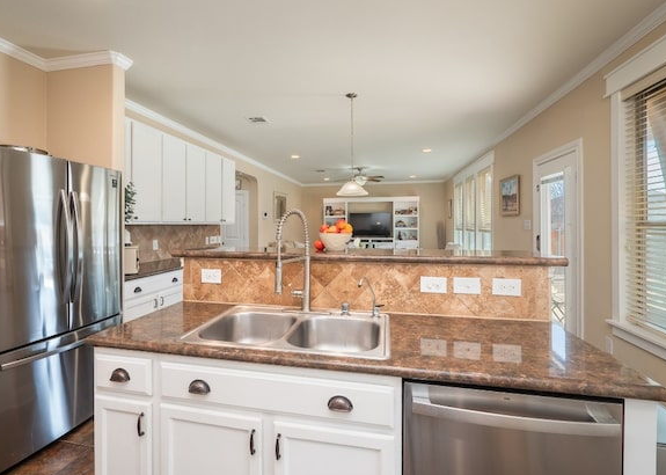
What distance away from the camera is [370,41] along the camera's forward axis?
2.38 metres

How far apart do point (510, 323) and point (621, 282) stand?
1.55 meters

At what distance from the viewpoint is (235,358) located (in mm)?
1195

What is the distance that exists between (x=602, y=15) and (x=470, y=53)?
737mm

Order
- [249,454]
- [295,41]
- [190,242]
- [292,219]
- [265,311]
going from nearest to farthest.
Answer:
[249,454]
[265,311]
[295,41]
[190,242]
[292,219]

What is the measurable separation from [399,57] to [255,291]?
1.96 m

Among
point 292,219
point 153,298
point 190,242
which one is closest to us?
point 153,298

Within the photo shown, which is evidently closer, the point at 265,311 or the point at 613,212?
the point at 265,311

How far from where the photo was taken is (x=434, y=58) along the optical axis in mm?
2645

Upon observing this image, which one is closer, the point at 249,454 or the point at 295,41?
the point at 249,454

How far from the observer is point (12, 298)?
174cm

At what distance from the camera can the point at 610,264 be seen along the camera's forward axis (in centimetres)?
265

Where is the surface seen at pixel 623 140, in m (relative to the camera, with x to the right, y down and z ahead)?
(1.98, -0.66, 2.52)

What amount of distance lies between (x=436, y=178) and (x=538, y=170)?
4.99m

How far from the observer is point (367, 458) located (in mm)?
1111

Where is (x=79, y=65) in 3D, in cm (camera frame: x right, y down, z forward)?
(-186, -126, 256)

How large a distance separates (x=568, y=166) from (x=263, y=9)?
2840mm

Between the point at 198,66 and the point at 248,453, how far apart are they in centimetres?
264

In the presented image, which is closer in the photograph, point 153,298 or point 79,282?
point 79,282

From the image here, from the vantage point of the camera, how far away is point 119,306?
246 cm

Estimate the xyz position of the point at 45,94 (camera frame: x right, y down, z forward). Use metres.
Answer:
(-2.17, -1.08, 2.62)

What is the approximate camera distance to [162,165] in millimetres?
3420

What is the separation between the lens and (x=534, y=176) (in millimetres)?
3910
